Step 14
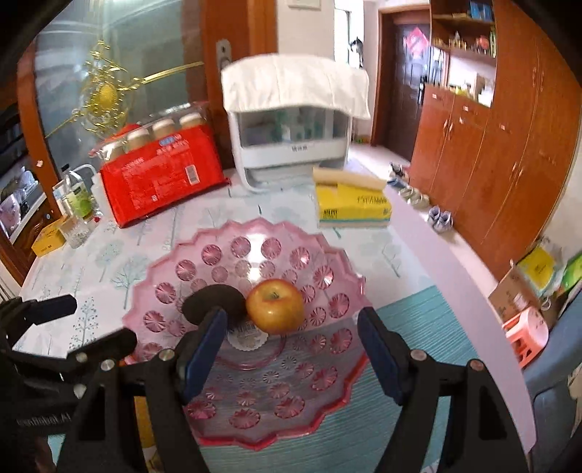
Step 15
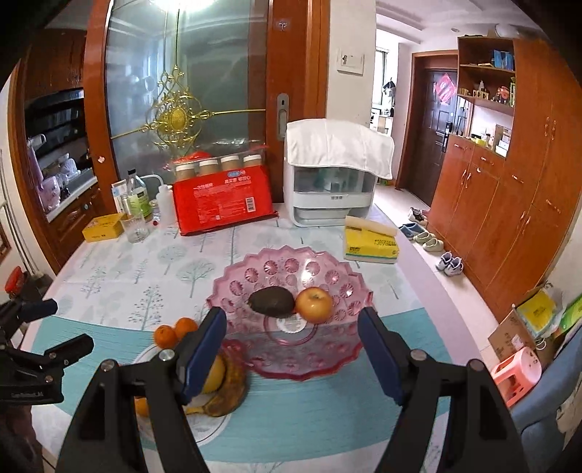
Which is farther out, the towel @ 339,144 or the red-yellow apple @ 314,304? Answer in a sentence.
Ranking the towel @ 339,144 and the red-yellow apple @ 314,304 by depth, the farther comes out as the towel.
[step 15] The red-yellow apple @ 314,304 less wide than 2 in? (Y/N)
N.
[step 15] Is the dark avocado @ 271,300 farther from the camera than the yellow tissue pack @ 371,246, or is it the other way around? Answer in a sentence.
Looking at the dark avocado @ 271,300 and the yellow tissue pack @ 371,246, the one further back is the yellow tissue pack.
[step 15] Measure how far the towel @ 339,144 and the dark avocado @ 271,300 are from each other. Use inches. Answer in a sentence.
The towel @ 339,144 and the dark avocado @ 271,300 sit about 15.8 in from each other.
